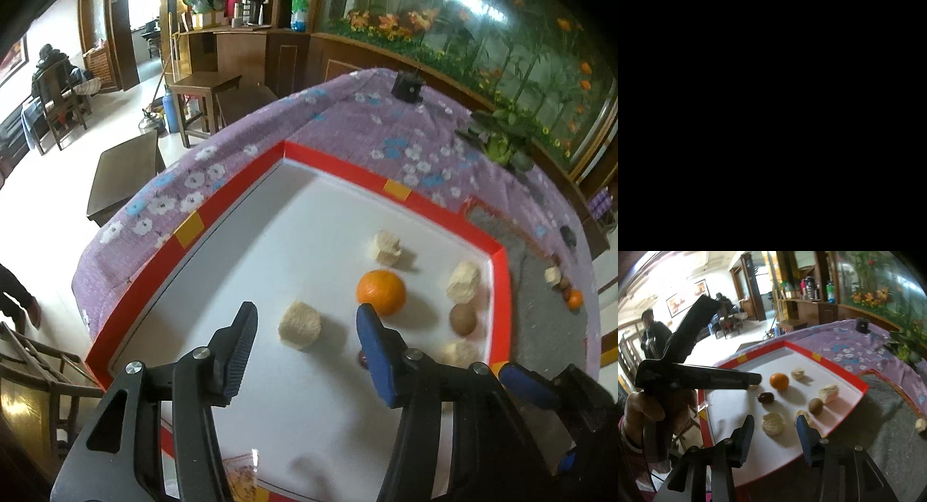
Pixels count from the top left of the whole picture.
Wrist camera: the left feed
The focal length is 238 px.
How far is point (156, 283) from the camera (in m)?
0.140
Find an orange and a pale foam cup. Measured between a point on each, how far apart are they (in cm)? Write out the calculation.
Orange: at (381, 292), depth ≈ 13.8 cm
Pale foam cup: at (300, 324), depth ≈ 13.4 cm
Offset in the image plane ≈ 5.3 cm
Depth offset = 13.8 − 13.4 = 0.4 cm
Straight-line distance = √(offset in the image plane² + depth offset²) = √(5.3² + 0.4²) = 5.3 cm
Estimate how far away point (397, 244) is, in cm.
17.9
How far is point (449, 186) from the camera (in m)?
0.272
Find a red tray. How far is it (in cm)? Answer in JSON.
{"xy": [216, 216], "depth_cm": 18.0}
